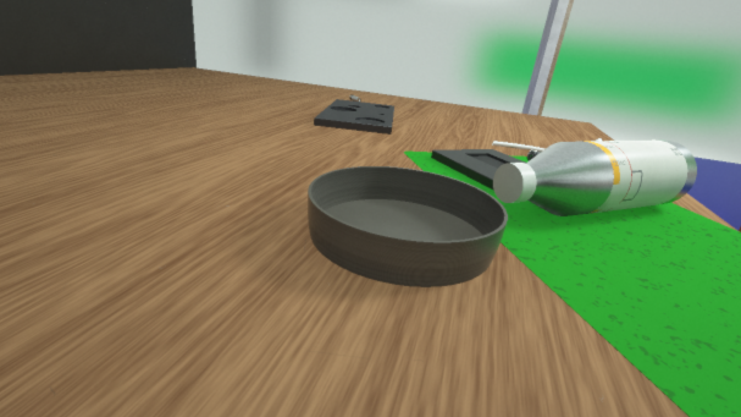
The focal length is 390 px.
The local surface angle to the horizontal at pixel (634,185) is 84 deg.
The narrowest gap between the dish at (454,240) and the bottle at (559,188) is 1.1 inches.
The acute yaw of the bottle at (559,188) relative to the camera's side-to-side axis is 26 deg.
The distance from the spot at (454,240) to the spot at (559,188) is 3.9 inches.
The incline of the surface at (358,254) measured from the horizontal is 85 deg.
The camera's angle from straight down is 67 deg.
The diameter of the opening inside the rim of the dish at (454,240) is 4.9 inches.
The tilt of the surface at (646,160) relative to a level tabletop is 47 deg.
